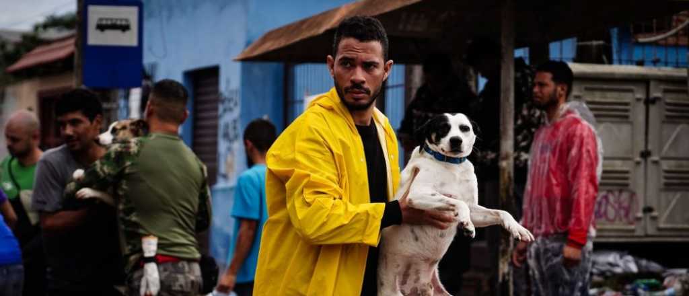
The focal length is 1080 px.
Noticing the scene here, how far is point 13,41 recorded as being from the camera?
37.7 m

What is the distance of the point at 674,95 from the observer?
37.7ft

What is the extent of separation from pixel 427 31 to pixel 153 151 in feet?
11.6

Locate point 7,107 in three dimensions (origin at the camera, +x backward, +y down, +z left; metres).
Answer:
(-31.05, -1.17, 9.66)

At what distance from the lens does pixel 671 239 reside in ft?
37.5

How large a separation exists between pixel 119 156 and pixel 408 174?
7.24 feet

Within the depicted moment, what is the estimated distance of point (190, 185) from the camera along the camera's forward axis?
6.20 m

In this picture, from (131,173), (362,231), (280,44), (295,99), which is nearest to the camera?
(362,231)

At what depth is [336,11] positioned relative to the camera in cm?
924

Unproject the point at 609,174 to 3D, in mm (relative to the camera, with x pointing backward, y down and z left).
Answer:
(-11234, 276, -2749)

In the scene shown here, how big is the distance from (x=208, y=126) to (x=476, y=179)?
14874 millimetres

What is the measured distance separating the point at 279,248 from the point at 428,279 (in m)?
0.66

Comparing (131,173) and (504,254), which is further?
(504,254)

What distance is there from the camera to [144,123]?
650cm

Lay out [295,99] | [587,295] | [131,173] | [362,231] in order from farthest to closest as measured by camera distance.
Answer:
[295,99]
[587,295]
[131,173]
[362,231]

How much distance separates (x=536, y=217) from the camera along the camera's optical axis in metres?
7.41

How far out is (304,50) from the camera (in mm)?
10453

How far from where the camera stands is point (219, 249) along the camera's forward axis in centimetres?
1752

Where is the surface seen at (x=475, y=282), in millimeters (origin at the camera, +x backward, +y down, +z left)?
(-12000, 1496, -1452)

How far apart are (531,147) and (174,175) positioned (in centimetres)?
281

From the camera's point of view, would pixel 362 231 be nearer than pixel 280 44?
Yes

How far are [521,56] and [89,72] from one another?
3.89 metres

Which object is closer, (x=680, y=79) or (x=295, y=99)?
(x=680, y=79)
